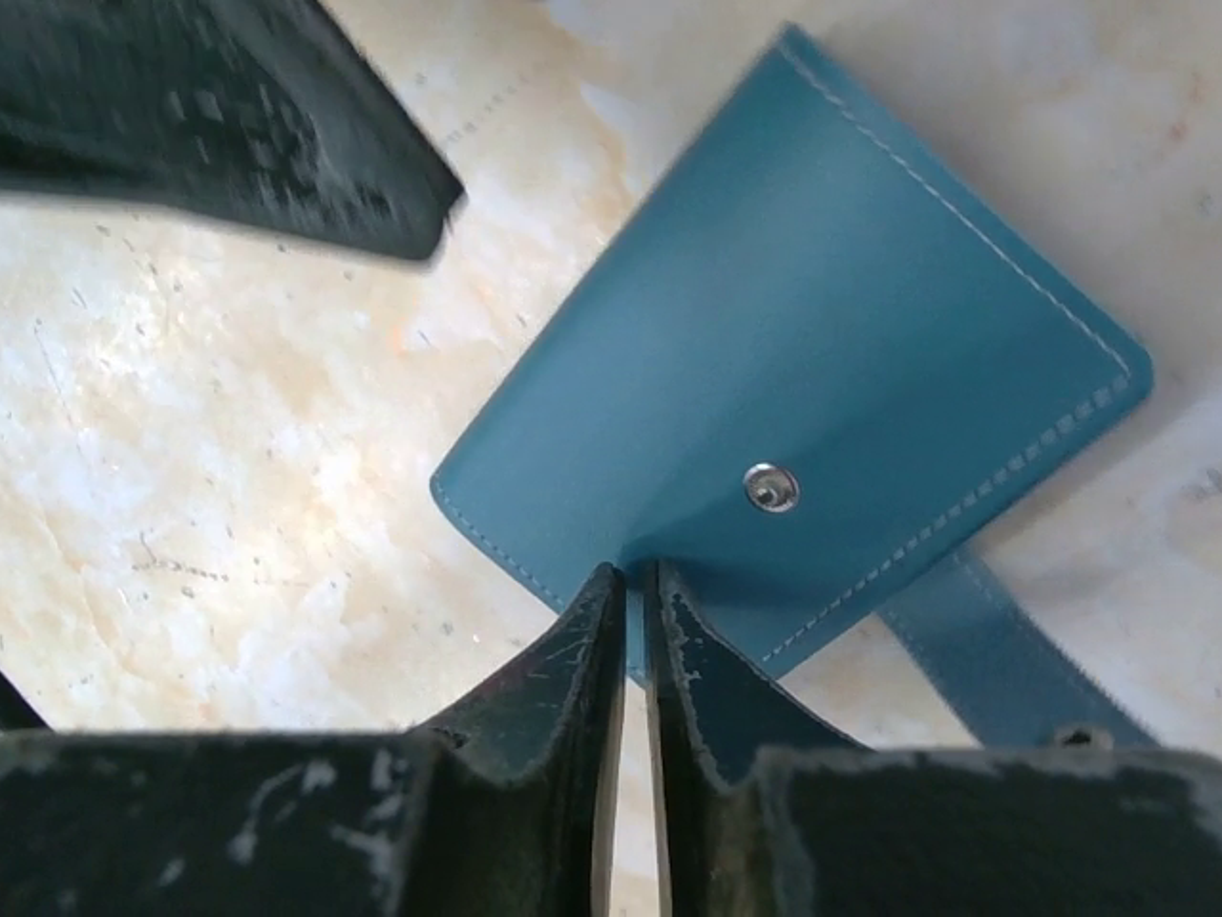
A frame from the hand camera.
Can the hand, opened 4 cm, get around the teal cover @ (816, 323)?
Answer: No
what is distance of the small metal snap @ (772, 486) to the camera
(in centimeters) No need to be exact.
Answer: 13
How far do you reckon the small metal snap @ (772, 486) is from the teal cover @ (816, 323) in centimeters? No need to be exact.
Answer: 3
